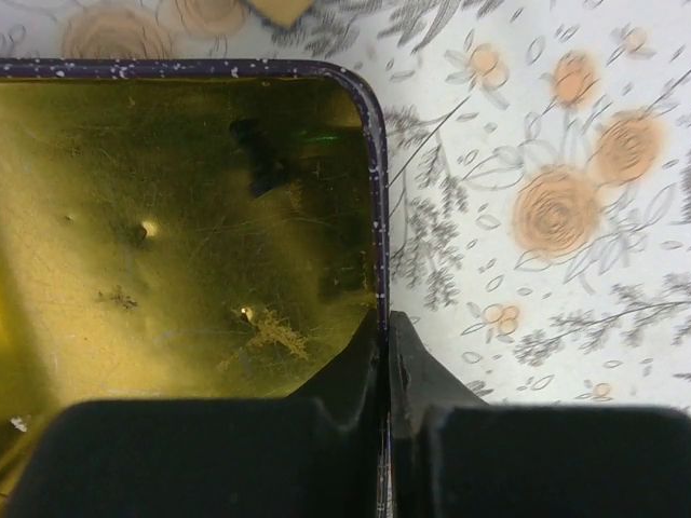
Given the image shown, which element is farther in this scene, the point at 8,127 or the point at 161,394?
the point at 161,394

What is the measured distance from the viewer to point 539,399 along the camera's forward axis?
21.6cm

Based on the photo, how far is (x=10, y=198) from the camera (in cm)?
18.4

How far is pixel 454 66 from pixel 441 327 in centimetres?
10.9

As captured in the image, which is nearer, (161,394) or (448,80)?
(448,80)

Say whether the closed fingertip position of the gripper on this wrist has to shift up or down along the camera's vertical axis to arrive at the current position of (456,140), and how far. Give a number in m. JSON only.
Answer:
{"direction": "up", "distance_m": 0.068}

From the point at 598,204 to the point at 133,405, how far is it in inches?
8.14

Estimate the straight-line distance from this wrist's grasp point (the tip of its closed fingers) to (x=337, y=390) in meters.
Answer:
0.067

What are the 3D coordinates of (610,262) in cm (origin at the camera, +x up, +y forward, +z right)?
(-0.2, 20.2, 12.1)

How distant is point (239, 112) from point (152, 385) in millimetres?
118

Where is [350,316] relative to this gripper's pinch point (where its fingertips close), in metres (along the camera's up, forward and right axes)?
(-0.003, 0.041, -0.011)

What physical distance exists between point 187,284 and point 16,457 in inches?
4.20

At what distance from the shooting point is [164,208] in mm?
183

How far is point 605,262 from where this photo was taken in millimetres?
202

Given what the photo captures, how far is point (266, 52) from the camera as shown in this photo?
17.8cm

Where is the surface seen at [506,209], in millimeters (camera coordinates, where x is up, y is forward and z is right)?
(21, 195, 69)

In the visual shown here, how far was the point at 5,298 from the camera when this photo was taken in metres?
0.196

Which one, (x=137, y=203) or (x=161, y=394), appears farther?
(x=161, y=394)

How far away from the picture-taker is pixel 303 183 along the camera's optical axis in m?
0.177

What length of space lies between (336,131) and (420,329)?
0.093m

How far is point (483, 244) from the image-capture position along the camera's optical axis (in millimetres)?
198

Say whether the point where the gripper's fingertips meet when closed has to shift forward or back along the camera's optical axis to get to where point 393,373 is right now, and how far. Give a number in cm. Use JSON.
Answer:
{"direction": "back", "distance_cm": 5.5}

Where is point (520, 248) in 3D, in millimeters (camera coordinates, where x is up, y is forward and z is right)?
(4, 199, 77)

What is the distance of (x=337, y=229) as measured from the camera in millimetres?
180

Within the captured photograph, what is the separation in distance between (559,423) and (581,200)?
0.621 ft
